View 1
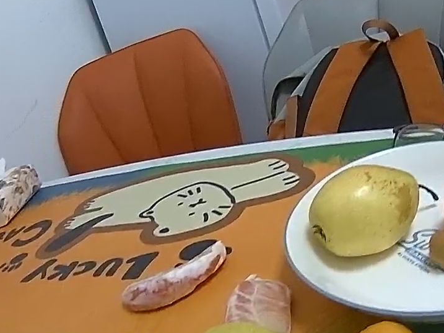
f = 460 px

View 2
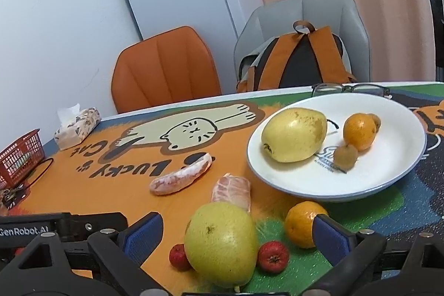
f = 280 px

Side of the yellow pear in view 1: right.
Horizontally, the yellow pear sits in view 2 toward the right.
